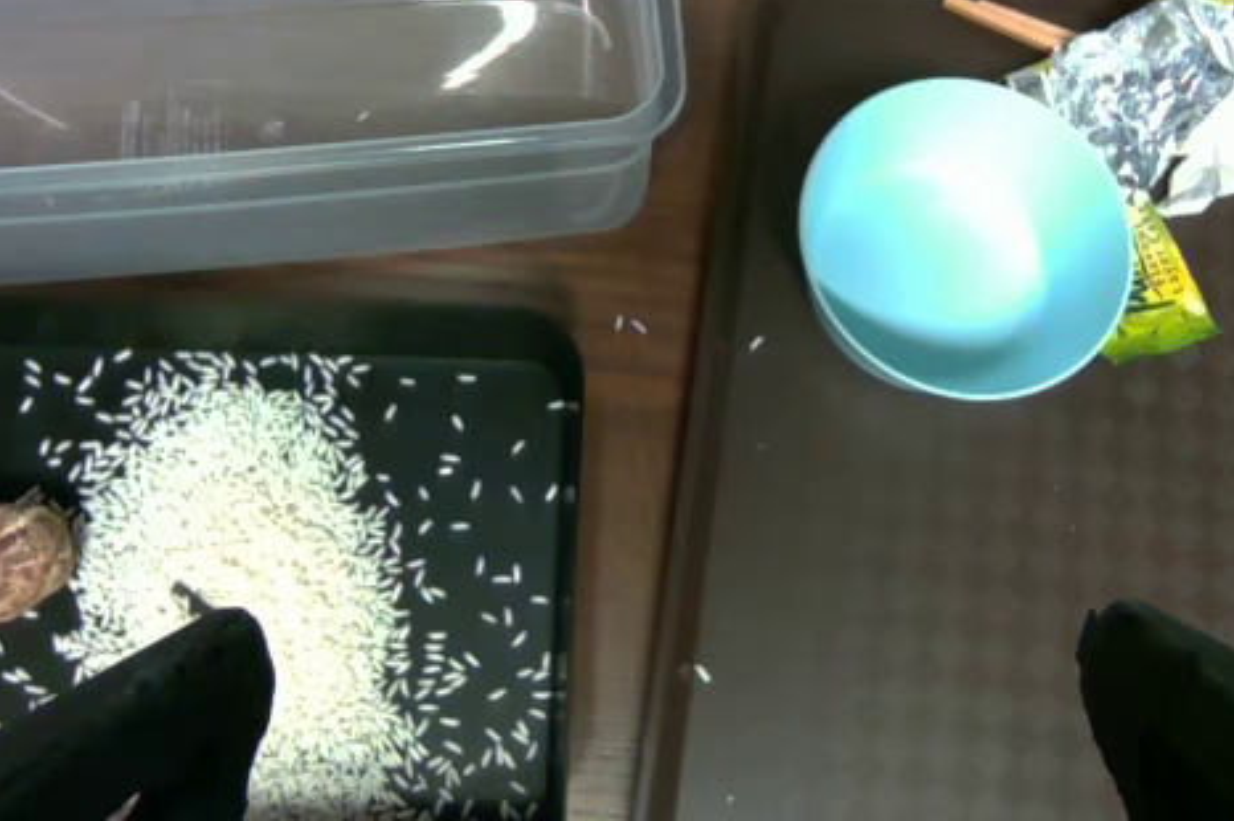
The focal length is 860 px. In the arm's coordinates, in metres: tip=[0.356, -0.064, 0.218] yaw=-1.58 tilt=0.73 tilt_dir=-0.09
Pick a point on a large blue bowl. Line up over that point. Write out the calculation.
Large blue bowl: at (965, 207)
Where the gripper would land: (630, 606)
Offset right in the image ≈ 0.131 m
Offset up in the image ≈ 0.155 m
Image right, in the arm's axes = (cos(yaw), sin(yaw)) = (cos(-1.58), sin(-1.58)) = (-0.009, -1.000)
Image up, in the arm's axes = (-sin(yaw), cos(yaw)) = (1.000, -0.009)
Move = offset right * image right + offset up * image up = 0.131 * (-0.009, -1.000) + 0.155 * (1.000, -0.009) = (0.154, -0.132) m
Target = tip + move = (0.356, -0.064) + (0.154, -0.132) = (0.510, -0.196) m
Distance to move = sqrt(0.154^2 + (-0.132)^2) = 0.203 m
Lined up before the move (within 0.02 m)? 0.203 >= 0.02, so no
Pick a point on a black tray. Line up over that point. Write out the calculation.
Black tray: at (912, 528)
Where the gripper would land: (630, 606)
Offset right in the image ≈ 0.104 m
Offset up in the image ≈ 0.028 m
Image right, in the arm's axes = (cos(yaw), sin(yaw)) = (cos(-1.58), sin(-1.58)) = (-0.009, -1.000)
Image up, in the arm's axes = (-sin(yaw), cos(yaw)) = (1.000, -0.009)
Move = offset right * image right + offset up * image up = 0.104 * (-0.009, -1.000) + 0.028 * (1.000, -0.009) = (0.027, -0.104) m
Target = tip + move = (0.356, -0.064) + (0.027, -0.104) = (0.383, -0.168) m
Distance to move = sqrt(0.027^2 + (-0.104)^2) = 0.107 m
Lined up before the move (within 0.02 m)? 0.107 >= 0.02, so no
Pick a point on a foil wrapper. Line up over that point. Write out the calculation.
Foil wrapper: at (1139, 78)
Where the gripper would land: (630, 606)
Offset right in the image ≈ 0.188 m
Offset up in the image ≈ 0.194 m
Image right, in the arm's axes = (cos(yaw), sin(yaw)) = (cos(-1.58), sin(-1.58)) = (-0.009, -1.000)
Image up, in the arm's axes = (-sin(yaw), cos(yaw)) = (1.000, -0.009)
Move = offset right * image right + offset up * image up = 0.188 * (-0.009, -1.000) + 0.194 * (1.000, -0.009) = (0.192, -0.190) m
Target = tip + move = (0.356, -0.064) + (0.192, -0.190) = (0.548, -0.254) m
Distance to move = sqrt(0.192^2 + (-0.190)^2) = 0.270 m
Lined up before the move (within 0.02 m)? 0.270 >= 0.02, so no
